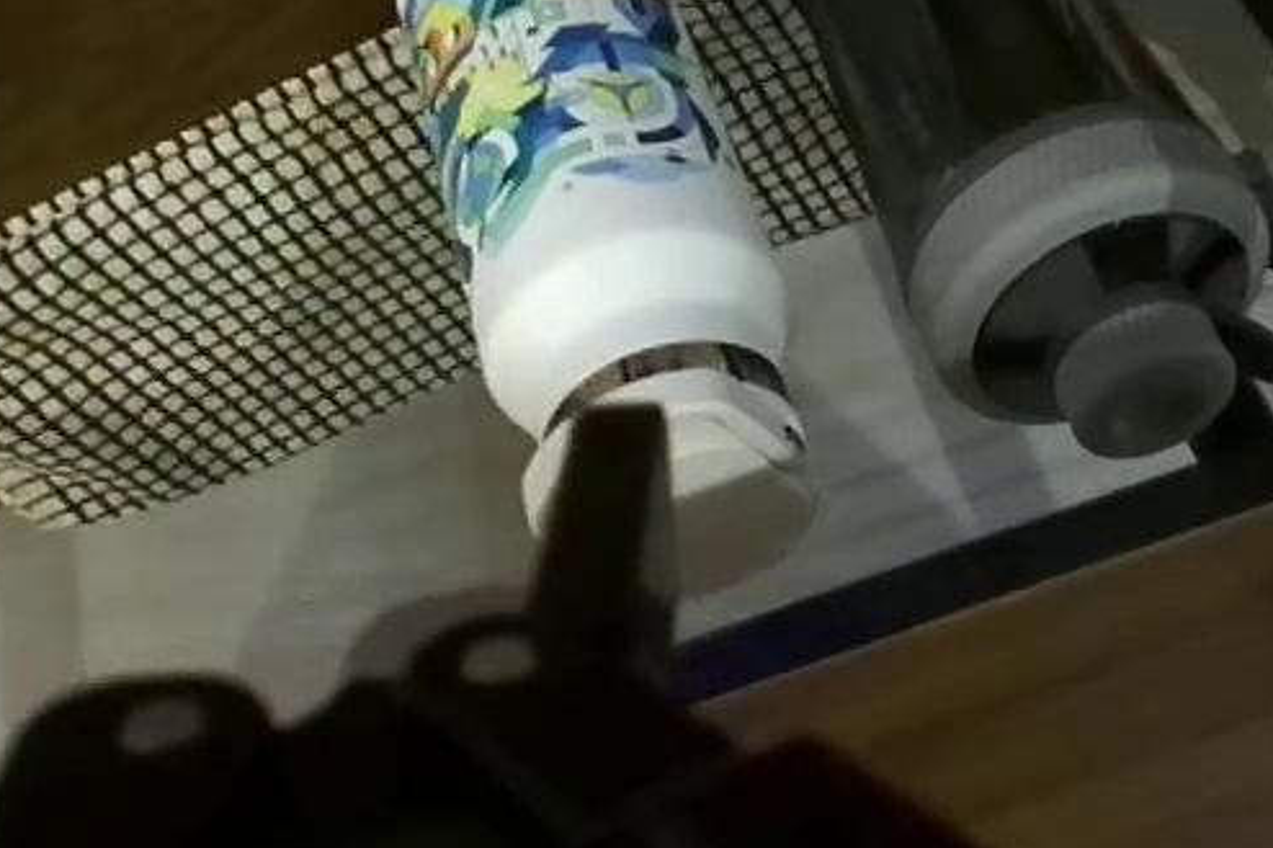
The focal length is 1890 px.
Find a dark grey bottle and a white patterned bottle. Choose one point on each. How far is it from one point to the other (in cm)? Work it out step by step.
Dark grey bottle: at (959, 70), depth ≈ 49.5 cm
White patterned bottle: at (588, 112), depth ≈ 46.8 cm
Gap across the image ≈ 9.5 cm
Depth gap = 49.5 - 46.8 = 2.7 cm
Total distance = √(gap across the image² + depth gap²) = √(9.5² + 2.7²) = 9.9 cm
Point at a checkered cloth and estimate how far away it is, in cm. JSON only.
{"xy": [210, 313], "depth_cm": 67.0}
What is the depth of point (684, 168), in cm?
46.0
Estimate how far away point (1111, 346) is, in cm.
45.6
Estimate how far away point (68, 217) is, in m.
0.624
